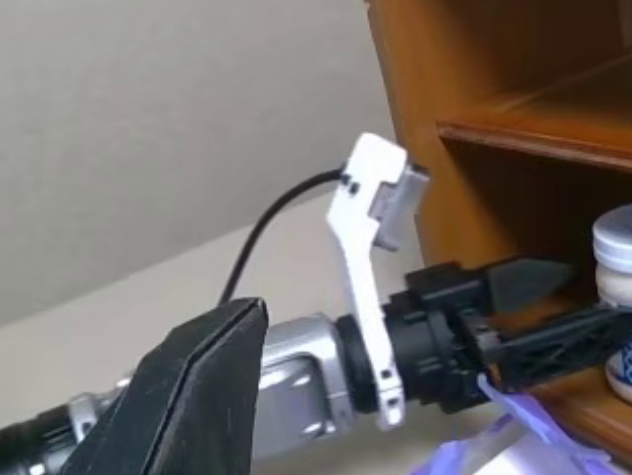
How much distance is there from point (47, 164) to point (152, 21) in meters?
0.198

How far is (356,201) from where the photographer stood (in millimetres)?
340

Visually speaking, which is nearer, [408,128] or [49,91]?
[408,128]

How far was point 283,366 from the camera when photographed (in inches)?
13.90

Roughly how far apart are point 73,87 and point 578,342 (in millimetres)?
684

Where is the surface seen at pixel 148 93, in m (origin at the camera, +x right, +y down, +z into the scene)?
(-0.191, -0.164, 0.918)

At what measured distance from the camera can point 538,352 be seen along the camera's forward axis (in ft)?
1.150

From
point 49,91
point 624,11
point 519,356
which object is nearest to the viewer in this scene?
point 519,356

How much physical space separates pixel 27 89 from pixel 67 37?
71mm

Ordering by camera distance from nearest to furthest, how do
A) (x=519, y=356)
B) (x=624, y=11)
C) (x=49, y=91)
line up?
(x=519, y=356) → (x=624, y=11) → (x=49, y=91)

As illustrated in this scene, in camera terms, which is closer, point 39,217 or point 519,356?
point 519,356

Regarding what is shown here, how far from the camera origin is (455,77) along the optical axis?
448mm

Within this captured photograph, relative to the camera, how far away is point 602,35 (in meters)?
0.501

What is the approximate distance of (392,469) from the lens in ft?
1.387

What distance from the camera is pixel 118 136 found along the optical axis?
0.917 meters

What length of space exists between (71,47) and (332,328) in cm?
62.4

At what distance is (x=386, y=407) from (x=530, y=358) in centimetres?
6.9

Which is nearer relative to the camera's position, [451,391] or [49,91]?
[451,391]

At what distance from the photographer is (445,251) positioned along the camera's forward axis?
18.43 inches

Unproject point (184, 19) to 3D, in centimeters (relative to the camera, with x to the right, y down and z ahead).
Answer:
(-14.8, -24.9, 91.2)

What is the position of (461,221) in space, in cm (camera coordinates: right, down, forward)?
(8.8, -0.9, 46.9)

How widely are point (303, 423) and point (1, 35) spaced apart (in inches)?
25.24

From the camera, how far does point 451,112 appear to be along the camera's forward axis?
0.449 meters
